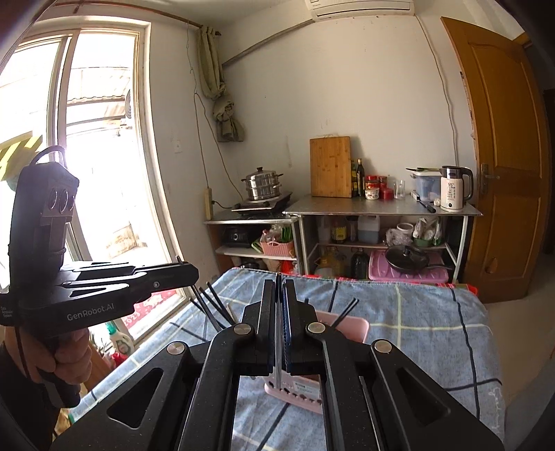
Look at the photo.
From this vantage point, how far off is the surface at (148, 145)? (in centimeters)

About 115.0 cm

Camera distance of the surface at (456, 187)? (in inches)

About 31.0 in

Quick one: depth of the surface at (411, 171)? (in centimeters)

About 110.1 cm

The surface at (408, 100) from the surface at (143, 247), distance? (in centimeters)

About 418.4 cm

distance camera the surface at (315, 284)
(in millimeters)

About 572 mm

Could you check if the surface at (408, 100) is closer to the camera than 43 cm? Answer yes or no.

No

